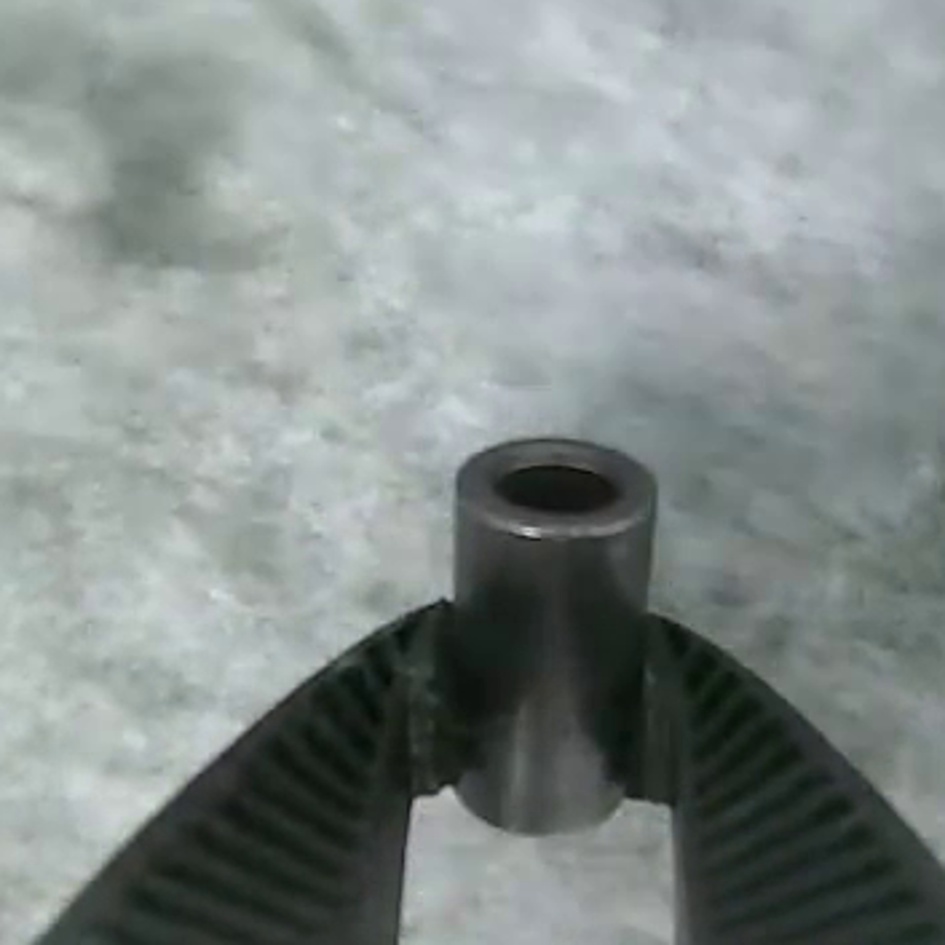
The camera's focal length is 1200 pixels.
Can you estimate how wide the dark cylindrical metal sleeve seen at (555, 512) actually is, in inches? Leave out the unit. -> 0.7
Depth of the dark cylindrical metal sleeve seen at (555, 512) from the viewer, in inches? Leave out the unit. -> 4.8
Actual length of the dark cylindrical metal sleeve seen at (555, 512), please. (Unit: inches) Leave out the unit. -> 1.5
